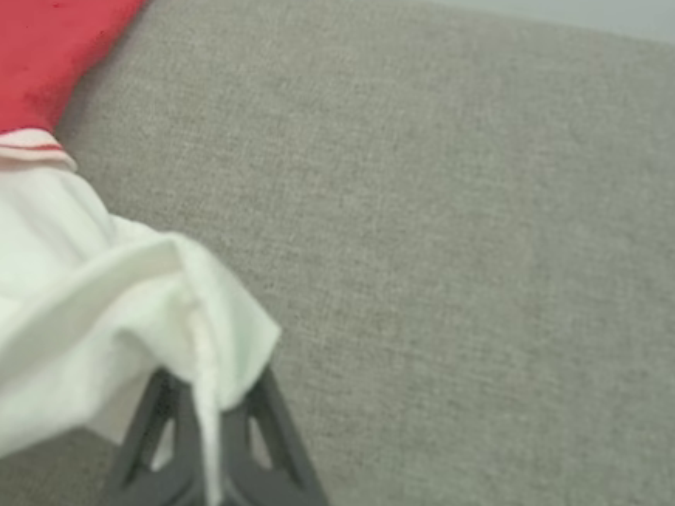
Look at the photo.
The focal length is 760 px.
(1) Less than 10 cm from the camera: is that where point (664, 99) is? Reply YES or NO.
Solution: NO.
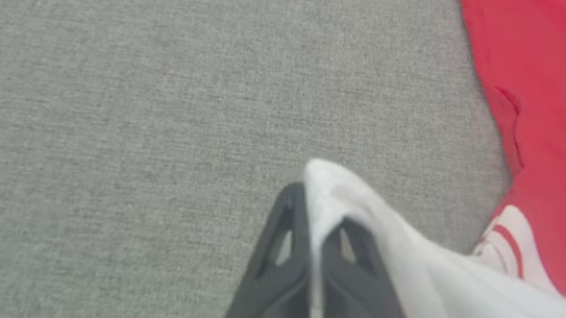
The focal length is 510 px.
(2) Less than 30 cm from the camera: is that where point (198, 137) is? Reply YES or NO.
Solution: YES.
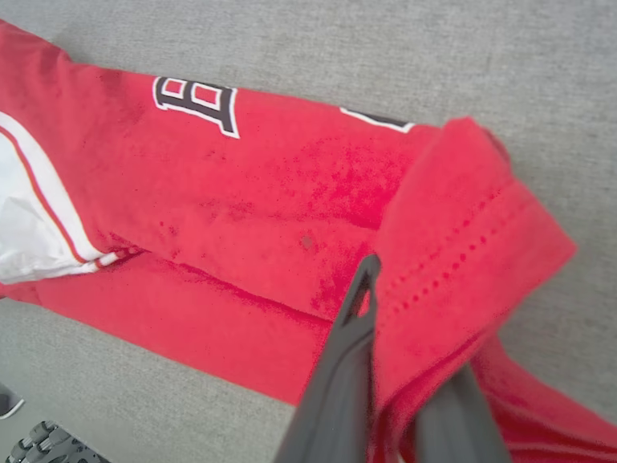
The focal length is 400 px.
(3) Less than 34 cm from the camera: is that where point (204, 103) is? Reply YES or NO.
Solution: YES.
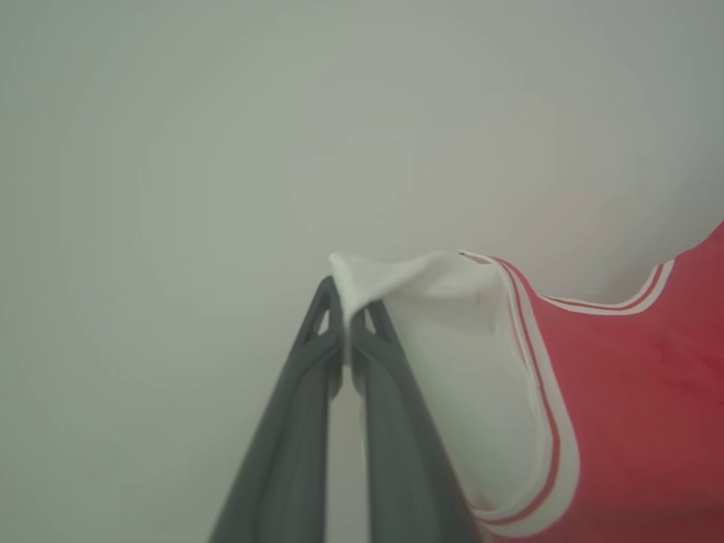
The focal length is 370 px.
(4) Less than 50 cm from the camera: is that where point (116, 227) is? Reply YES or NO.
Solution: YES.
